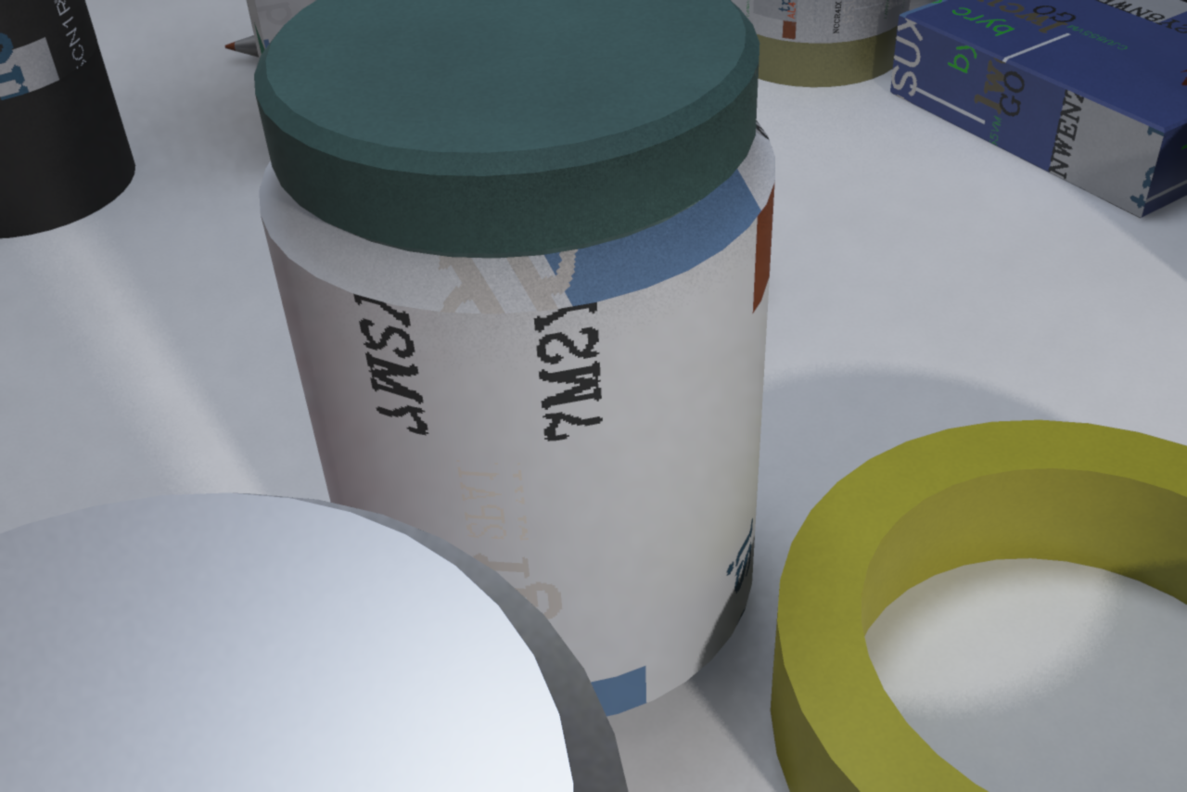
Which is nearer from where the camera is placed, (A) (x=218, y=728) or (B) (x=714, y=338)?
(A) (x=218, y=728)

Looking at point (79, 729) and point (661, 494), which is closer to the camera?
point (79, 729)

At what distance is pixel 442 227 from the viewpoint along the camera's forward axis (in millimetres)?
156

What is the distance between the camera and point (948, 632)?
0.234 m

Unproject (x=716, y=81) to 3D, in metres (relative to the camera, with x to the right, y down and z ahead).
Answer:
(0.016, -0.040, 0.162)

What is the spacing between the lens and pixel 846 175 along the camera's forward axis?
1.186 ft

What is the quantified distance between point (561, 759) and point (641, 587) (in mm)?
111

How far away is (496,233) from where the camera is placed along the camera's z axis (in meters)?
0.155

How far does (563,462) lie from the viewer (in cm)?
17.6

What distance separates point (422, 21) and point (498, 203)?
0.043 m

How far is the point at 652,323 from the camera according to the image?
166mm

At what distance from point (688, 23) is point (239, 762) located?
0.405 feet

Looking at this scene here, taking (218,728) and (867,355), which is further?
(867,355)

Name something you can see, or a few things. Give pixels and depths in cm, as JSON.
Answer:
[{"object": "jar", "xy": [537, 298], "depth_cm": 16.0}]

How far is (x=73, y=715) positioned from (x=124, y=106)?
1.190ft

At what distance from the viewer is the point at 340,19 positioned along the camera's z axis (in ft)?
0.599

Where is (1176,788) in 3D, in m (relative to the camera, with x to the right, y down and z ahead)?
(0.095, 0.064, 0.207)

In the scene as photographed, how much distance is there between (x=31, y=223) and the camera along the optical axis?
0.353 meters
